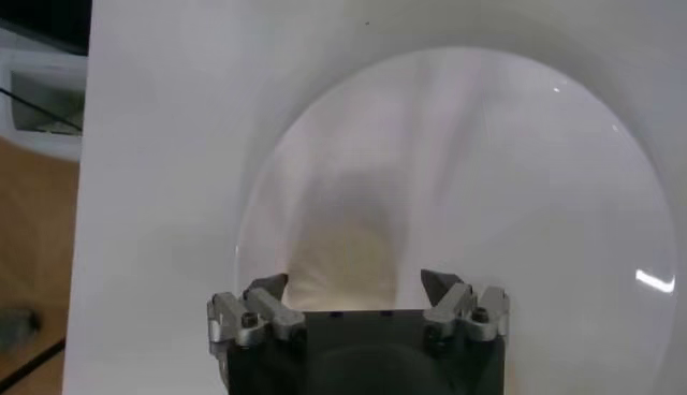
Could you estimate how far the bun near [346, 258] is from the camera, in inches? 10.4 inches
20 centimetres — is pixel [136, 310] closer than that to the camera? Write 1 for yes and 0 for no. 0
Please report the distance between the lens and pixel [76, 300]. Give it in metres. 0.258 metres
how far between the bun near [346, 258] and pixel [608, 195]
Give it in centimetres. 20.2 centimetres
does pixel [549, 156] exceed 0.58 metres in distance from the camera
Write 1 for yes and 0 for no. 0
